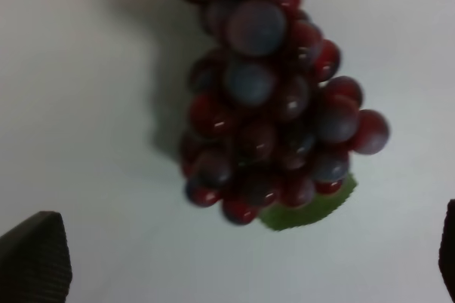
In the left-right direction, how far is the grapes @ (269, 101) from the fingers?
Right by 0.8 cm.
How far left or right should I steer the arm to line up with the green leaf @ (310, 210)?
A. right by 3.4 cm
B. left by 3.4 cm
A. right by 3.4 cm
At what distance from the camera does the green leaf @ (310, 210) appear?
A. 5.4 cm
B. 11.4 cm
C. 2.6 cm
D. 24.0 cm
D. 24.0 cm
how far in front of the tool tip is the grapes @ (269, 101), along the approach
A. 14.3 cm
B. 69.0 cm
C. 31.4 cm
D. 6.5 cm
D. 6.5 cm
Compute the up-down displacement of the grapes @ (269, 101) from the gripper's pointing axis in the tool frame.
Up by 1.5 cm.
